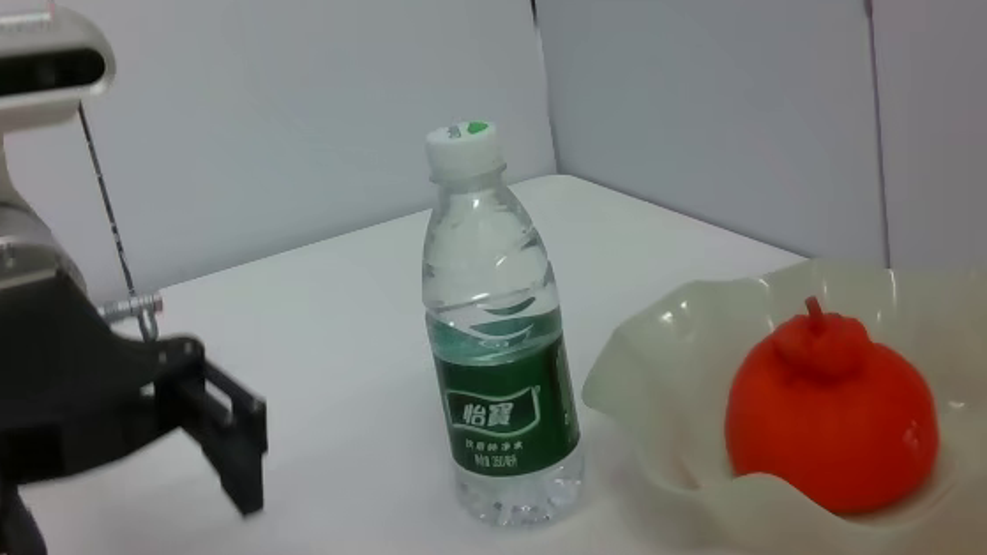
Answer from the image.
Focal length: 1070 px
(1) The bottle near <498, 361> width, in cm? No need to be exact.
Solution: 6 centimeters.
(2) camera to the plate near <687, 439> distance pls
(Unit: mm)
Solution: 496 millimeters.
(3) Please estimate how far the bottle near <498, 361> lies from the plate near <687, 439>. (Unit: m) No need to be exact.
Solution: 0.11 meters.
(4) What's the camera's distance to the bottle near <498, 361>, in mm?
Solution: 449 millimeters.
